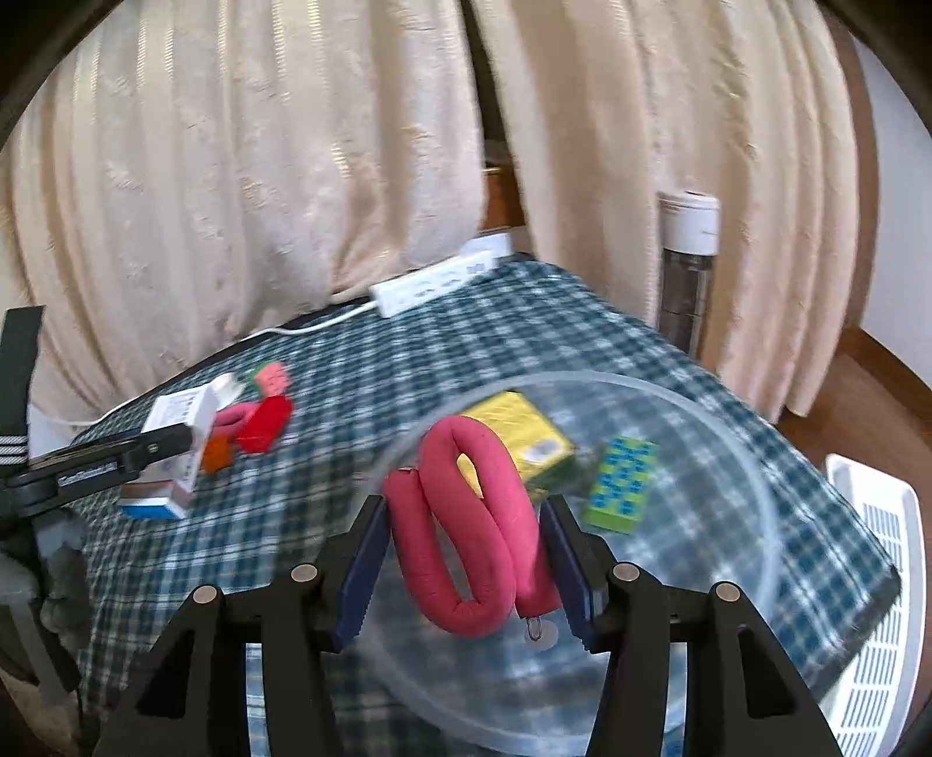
Question: Which way must the folded dark pink foam roll at (466,524) move to reach the green studded brick at (620,484), left or right?
Answer: right

Question: is the folded dark pink foam roll at (466,524) narrow enough for a gripper opening of 6 cm?
Answer: yes

Question: Which is it for the green studded brick at (620,484) to reach the folded dark pink foam roll at (466,524): farther from the camera, or closer to it?
Answer: closer

Question: Depth from the camera, the yellow-topped box at (518,437) as reference: is the folded dark pink foam roll at (466,524) closer or farther?
Answer: closer

